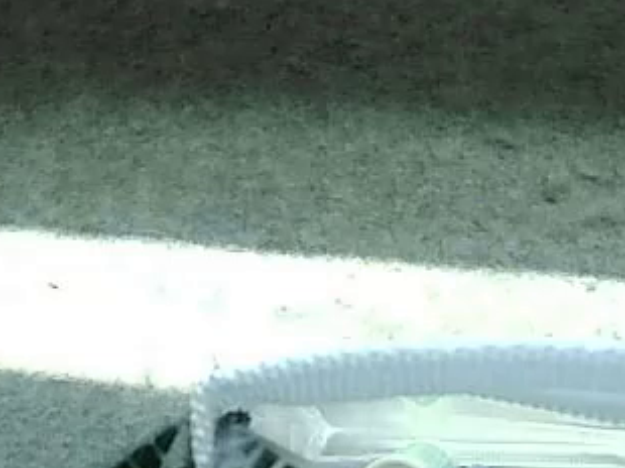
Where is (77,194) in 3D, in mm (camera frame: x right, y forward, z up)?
(-77, 297, 13)

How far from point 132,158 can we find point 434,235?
0.10m

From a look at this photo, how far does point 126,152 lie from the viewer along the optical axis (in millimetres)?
306

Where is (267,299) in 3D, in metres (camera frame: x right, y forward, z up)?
(-0.014, 0.286, -0.021)

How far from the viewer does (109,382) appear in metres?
0.27

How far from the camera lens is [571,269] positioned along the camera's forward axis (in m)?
0.30

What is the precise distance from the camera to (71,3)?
334 millimetres

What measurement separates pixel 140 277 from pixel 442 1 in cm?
15.6

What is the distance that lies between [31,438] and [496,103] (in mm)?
194

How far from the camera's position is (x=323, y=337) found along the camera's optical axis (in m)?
0.28

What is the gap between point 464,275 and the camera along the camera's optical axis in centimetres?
29.7

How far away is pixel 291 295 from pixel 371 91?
0.277 ft

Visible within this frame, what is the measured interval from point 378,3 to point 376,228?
94mm

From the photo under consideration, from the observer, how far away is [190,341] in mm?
277

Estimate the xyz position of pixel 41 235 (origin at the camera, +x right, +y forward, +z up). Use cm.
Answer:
(-8.7, 28.9, 0.0)

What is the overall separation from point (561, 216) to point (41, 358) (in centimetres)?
17.5

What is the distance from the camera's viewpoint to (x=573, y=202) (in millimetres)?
314

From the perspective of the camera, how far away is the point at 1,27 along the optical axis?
326 millimetres
